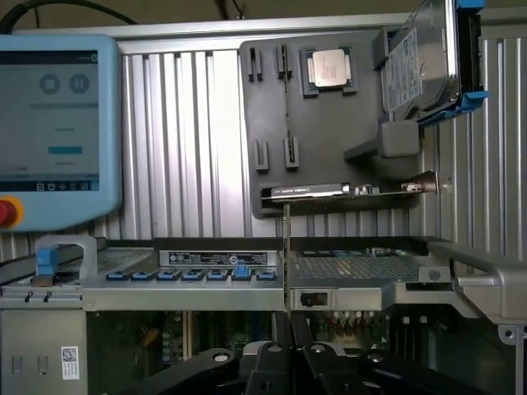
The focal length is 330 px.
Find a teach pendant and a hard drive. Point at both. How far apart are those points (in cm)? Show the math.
Teach pendant: pixel (49, 123), depth ~ 37.4 cm
Hard drive: pixel (424, 62), depth ~ 28.8 cm
Gap in the image plane ~ 39.5 cm
Depth gap = 37.4 - 28.8 = 8.6 cm
Distance = sqrt(gap in the image plane**2 + depth gap**2) = sqrt(39.5**2 + 8.6**2) = 40.4 cm
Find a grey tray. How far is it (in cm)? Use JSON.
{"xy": [329, 139], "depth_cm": 39.6}
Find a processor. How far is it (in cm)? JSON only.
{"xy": [329, 67], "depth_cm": 38.1}
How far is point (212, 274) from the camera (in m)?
0.268
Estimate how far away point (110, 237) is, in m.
0.407
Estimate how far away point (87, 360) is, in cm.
24.7
